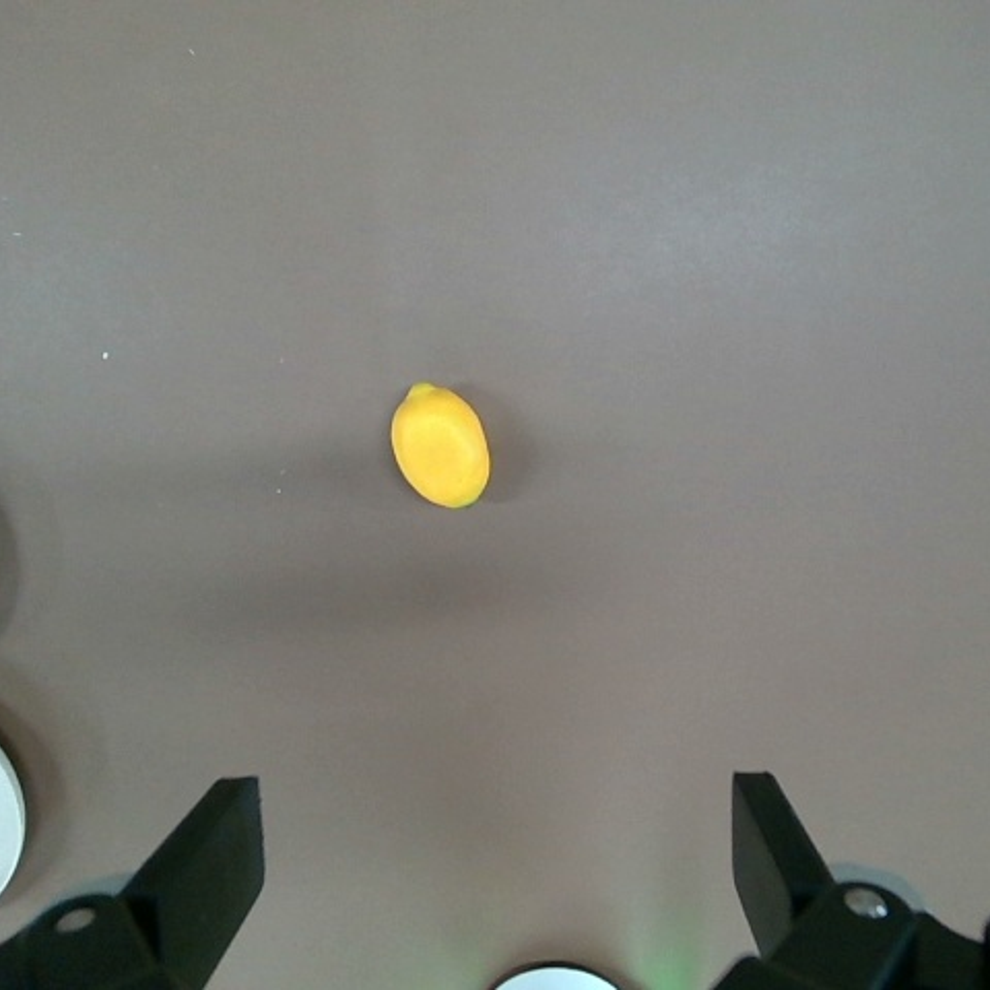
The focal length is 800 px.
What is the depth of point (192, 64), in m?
0.538
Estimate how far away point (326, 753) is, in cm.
64.5
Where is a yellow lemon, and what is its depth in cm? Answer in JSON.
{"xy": [442, 448], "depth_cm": 54.4}
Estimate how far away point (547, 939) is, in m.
0.678
